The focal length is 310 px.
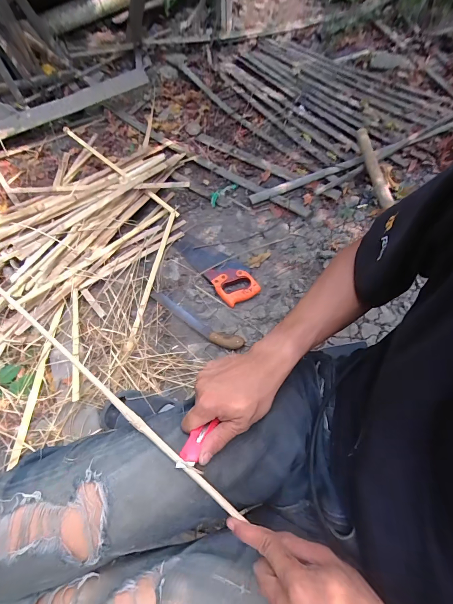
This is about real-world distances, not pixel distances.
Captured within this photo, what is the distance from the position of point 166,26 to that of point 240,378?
1.877m

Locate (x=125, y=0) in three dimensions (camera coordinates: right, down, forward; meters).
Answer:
(-0.437, -1.268, 1.424)

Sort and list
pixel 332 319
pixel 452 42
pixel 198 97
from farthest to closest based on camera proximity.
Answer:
pixel 452 42 > pixel 198 97 > pixel 332 319

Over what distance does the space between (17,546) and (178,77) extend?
5.810 feet

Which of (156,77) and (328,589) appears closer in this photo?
(328,589)

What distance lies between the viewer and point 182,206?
113.1 centimetres

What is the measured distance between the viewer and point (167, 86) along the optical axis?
1.500m

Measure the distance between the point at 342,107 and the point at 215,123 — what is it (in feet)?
1.692

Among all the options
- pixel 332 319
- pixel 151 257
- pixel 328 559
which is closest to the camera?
pixel 328 559

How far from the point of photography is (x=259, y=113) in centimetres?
134.6

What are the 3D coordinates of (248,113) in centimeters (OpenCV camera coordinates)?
(8.3, -75.7, 135.7)

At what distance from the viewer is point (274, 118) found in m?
1.299

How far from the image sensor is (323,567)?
0.266m

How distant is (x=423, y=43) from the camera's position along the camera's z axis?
160.2 cm

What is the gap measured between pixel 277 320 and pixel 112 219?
0.640 metres

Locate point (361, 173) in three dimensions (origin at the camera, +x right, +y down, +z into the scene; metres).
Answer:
(0.456, -0.431, 1.147)

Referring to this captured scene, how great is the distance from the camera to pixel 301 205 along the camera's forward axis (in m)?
1.096

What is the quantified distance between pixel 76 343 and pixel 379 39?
1923 millimetres

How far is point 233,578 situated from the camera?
1.009 ft

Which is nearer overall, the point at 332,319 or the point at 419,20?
the point at 332,319

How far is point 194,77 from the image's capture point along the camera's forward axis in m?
1.502

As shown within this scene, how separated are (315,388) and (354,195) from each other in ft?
2.931
